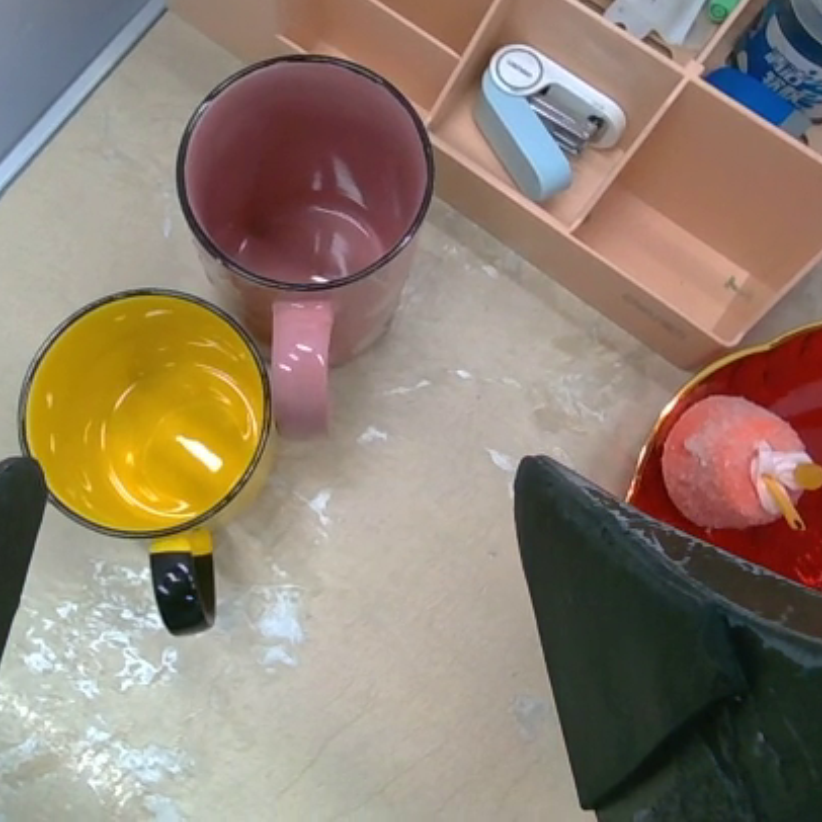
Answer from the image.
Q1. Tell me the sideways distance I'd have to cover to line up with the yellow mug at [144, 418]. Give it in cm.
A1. Around 6.9 centimeters to the left.

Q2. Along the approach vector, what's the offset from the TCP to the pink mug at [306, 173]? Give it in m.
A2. 0.201 meters along the approach axis.

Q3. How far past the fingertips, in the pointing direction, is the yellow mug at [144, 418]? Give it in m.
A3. It's 0.131 meters.

